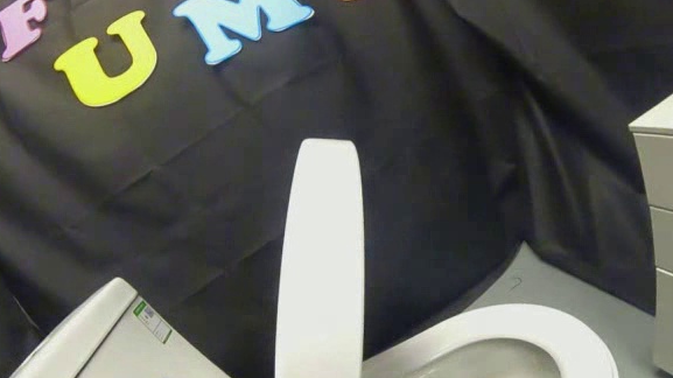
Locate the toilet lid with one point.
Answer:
[322,266]

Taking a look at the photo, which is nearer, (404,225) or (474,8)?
(474,8)

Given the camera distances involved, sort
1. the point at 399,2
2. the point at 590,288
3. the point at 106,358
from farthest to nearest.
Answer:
1. the point at 399,2
2. the point at 590,288
3. the point at 106,358

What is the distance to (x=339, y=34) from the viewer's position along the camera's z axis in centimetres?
113.4

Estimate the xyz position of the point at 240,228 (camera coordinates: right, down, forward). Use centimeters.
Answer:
(-28.6, 12.7, 109.2)

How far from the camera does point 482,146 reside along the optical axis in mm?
1233

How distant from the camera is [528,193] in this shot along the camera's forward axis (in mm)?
1161

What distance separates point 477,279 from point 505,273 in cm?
11.1

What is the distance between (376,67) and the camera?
1152 millimetres

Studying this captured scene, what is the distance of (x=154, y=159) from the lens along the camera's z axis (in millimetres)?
1015

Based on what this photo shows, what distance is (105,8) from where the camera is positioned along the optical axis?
37.53 inches

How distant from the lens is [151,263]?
3.334ft

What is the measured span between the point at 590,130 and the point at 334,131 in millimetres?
749

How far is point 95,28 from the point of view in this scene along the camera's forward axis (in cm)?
94.6

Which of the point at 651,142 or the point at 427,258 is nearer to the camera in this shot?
the point at 651,142

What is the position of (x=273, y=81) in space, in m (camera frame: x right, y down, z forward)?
(-0.194, -0.381, 1.096)

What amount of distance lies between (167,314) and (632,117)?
1.466 metres

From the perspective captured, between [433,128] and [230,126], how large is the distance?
0.643 meters
